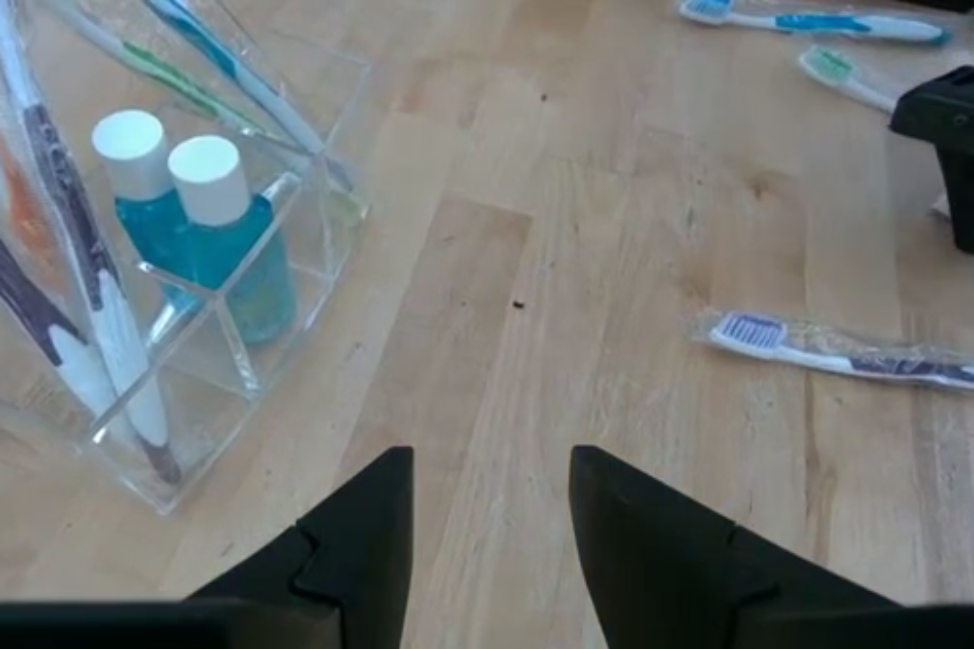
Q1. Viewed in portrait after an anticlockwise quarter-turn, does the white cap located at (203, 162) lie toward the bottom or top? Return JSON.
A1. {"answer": "bottom"}

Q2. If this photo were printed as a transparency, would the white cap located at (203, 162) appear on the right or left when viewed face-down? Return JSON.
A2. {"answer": "right"}

